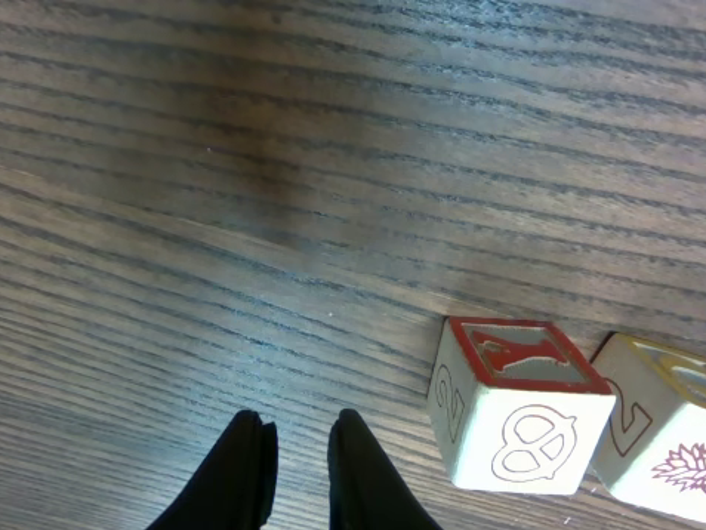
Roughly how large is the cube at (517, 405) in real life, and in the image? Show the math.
Real span ≈ 4.3 cm
Endpoints: (428, 400), (609, 412)
Span in the image = √((609 − 428)² + (412 − 400)²) = 181 px
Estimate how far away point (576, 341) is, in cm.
13.0
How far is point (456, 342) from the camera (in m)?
0.119
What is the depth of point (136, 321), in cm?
13.4
